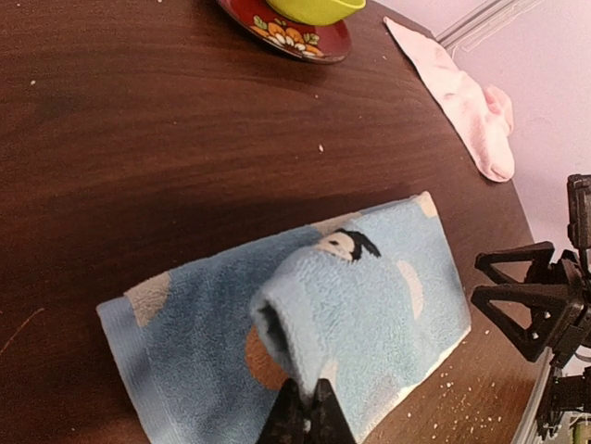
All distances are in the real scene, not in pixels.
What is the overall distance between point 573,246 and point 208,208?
0.271m

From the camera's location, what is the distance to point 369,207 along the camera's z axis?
0.237m

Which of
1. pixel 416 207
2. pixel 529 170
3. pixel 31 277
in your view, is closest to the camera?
pixel 31 277

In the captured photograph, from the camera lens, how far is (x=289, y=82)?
0.234 m

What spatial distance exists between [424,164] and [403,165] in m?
0.044

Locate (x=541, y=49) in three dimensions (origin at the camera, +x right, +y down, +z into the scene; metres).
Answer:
(0.514, -0.370, 0.447)

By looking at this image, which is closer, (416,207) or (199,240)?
(199,240)

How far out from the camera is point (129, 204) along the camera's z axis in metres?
0.140

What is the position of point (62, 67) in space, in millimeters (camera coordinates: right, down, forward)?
(-139, -93, 135)

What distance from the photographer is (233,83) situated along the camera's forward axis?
20.2cm

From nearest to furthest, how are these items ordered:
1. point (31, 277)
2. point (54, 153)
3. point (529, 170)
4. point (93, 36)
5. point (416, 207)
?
point (31, 277), point (54, 153), point (93, 36), point (416, 207), point (529, 170)

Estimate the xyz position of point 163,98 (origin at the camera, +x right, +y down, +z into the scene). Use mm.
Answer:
(-80, -75, 168)

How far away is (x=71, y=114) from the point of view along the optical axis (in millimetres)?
133

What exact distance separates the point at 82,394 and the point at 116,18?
230mm

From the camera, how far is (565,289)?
165 mm

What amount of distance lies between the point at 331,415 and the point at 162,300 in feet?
0.306

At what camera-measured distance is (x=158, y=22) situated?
0.599 ft

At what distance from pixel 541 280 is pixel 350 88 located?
261 mm

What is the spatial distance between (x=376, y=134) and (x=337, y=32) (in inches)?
4.74

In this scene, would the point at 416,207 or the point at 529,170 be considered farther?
the point at 529,170

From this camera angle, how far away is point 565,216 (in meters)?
0.490

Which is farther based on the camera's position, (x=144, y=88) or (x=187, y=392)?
(x=144, y=88)

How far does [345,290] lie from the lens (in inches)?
6.38
